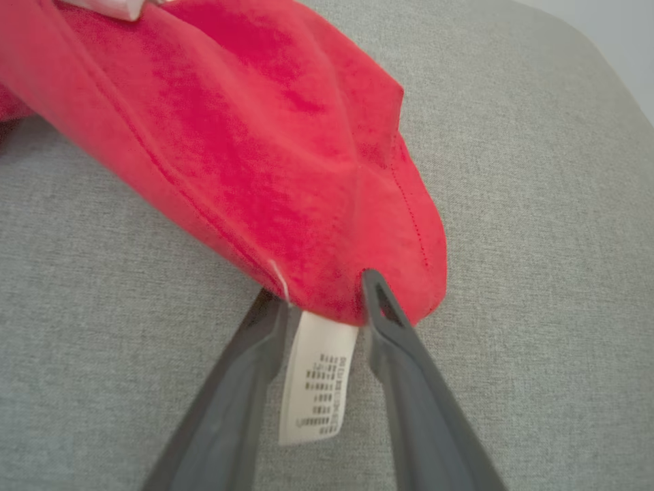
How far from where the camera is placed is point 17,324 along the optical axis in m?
0.122

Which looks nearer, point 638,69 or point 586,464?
point 586,464

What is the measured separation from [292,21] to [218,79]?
0.165 ft

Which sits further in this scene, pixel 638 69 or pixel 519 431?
pixel 638 69

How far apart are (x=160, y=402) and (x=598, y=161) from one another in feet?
0.940

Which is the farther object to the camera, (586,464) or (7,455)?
(586,464)

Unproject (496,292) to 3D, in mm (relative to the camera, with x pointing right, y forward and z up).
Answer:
(82, 156, -22)

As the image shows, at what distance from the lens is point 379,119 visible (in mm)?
176

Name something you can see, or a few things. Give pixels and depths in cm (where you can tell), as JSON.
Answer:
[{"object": "white label", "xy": [317, 371]}, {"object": "jersey", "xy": [281, 136], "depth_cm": 13.5}]

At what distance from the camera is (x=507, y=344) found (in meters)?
0.146

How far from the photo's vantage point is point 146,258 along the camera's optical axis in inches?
5.46

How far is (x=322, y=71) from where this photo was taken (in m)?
0.154

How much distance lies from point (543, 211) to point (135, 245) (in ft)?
0.680

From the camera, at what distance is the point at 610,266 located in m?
0.175

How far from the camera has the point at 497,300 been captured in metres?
0.154

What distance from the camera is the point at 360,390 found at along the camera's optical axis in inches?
5.08

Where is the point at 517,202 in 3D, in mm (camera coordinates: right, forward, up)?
(106, 183, 24)

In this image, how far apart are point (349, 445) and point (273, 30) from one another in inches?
7.05
